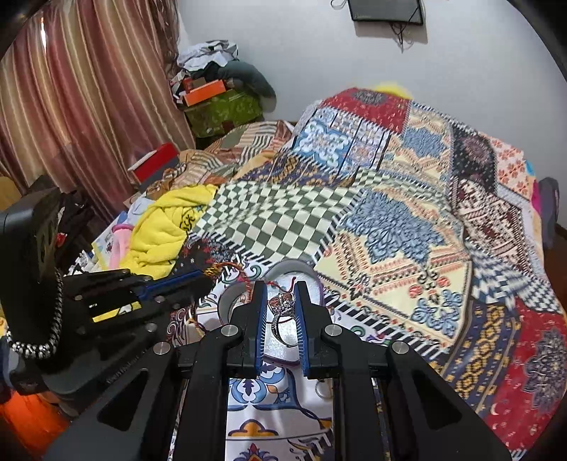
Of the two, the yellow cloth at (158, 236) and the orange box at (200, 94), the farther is the orange box.
